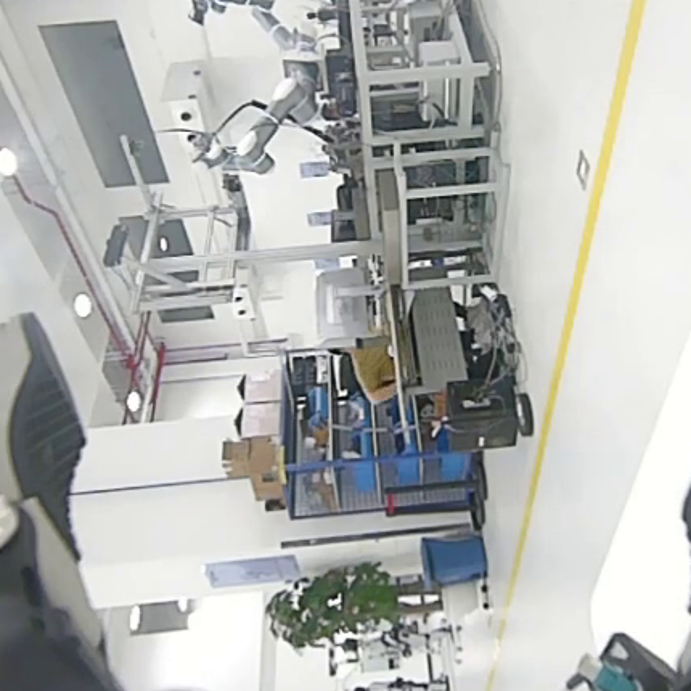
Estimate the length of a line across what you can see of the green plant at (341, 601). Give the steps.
Physical span ≈ 105.6 cm
Edge pixels: (271, 626), (396, 583)
Apparent span = √((396 − 271)² + (626 − 583)²) = 132 px
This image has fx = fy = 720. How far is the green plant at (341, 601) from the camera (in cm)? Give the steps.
Depth = focal length × physical span ÷ apparent span = 720 × 105.6 ÷ 132 = 576.0 cm
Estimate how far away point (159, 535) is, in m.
5.402
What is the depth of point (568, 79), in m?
2.907
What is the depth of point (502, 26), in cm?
386.1
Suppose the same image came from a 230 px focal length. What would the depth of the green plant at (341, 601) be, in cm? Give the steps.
Depth = focal length × physical span ÷ apparent span = 230 × 105.6 ÷ 132 = 184.0 cm
